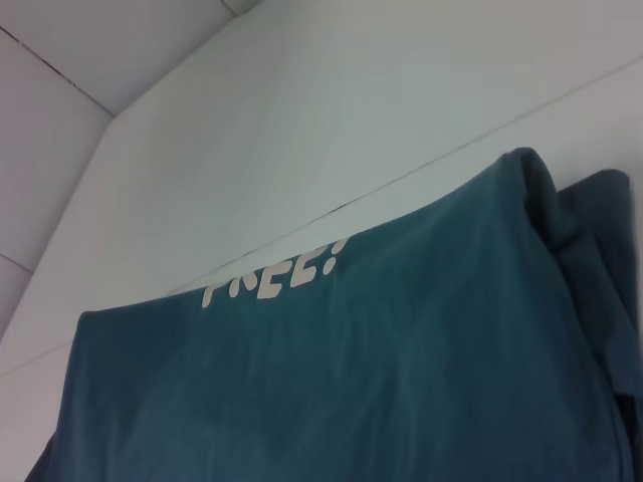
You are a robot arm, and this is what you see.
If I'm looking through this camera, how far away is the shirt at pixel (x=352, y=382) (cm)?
About 37.5 cm.
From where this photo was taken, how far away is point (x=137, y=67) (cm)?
I'd estimate 115.6 cm.
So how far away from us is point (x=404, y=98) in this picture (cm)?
Maybe 52.6 cm.
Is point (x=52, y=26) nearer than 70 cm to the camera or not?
no
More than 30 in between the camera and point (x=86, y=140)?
yes
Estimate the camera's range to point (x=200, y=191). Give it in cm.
It's 73.0 cm away.
